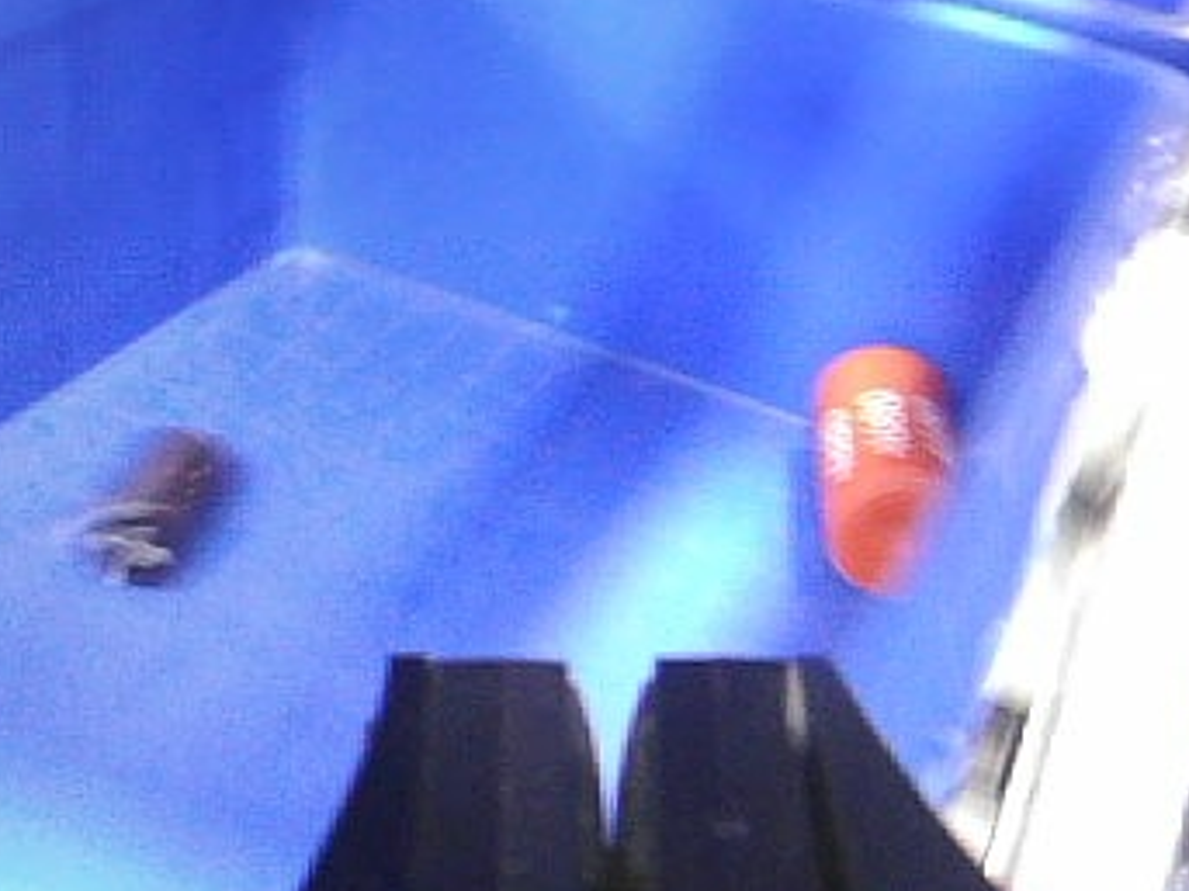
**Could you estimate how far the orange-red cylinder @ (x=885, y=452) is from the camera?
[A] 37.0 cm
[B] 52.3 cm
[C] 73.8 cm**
[B]

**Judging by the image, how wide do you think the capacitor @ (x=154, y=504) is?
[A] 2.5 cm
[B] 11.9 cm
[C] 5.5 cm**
[A]

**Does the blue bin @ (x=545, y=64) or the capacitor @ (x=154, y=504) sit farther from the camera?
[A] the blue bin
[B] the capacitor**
[A]

